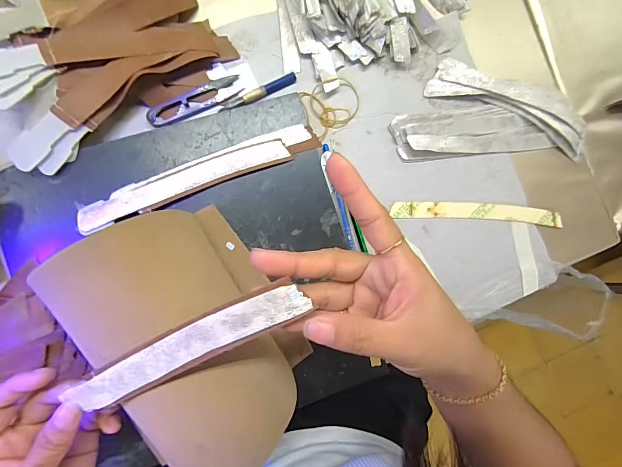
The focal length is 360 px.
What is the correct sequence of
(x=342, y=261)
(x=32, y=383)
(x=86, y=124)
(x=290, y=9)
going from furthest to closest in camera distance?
(x=290, y=9)
(x=86, y=124)
(x=32, y=383)
(x=342, y=261)

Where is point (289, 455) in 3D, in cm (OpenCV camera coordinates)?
(-1.9, 21.2, 35.8)

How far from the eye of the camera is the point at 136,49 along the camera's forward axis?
348mm

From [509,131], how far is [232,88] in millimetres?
315

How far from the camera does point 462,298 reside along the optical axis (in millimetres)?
398

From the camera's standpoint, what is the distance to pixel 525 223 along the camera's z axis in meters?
0.404

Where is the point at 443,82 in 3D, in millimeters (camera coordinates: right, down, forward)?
(150, -170, 390)

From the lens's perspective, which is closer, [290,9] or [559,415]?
[290,9]

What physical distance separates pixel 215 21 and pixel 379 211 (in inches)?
12.20

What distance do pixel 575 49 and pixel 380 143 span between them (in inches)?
11.24

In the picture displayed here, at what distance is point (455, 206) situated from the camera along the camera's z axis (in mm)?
398

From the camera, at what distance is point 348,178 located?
0.202m

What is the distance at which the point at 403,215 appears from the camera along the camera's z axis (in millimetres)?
396

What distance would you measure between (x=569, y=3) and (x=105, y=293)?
0.589 m

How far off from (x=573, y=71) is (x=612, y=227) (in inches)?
7.80

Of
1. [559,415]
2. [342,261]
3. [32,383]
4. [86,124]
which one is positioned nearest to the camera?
[342,261]

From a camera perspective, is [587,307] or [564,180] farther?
[587,307]

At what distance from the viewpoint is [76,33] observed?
0.331 m

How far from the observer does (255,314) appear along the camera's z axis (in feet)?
0.669

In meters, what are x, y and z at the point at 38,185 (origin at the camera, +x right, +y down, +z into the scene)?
(-0.249, -0.045, 0.345)

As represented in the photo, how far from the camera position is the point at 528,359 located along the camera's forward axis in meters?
1.166

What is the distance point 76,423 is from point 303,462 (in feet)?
0.637
